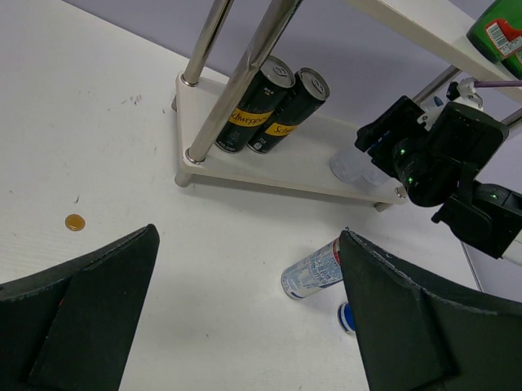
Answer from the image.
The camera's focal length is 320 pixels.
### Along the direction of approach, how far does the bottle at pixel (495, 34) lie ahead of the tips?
Measured along the approach axis, the fingertips are short of the bottle at pixel (495, 34) by 32 cm.

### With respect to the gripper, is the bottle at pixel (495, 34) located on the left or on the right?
The side of the gripper that the bottle at pixel (495, 34) is on is the right.

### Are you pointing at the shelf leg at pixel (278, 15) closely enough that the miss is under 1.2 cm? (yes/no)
no

